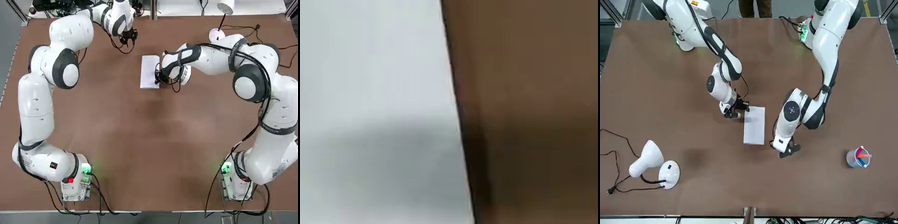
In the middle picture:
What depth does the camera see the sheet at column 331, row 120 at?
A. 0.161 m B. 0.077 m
A.
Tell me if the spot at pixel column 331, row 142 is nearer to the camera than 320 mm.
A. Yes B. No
A.
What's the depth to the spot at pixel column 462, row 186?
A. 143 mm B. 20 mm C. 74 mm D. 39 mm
A.
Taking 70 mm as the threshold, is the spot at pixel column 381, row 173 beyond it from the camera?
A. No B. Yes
B.
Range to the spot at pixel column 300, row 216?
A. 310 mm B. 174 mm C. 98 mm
B.
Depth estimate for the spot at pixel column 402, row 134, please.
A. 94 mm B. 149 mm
B.
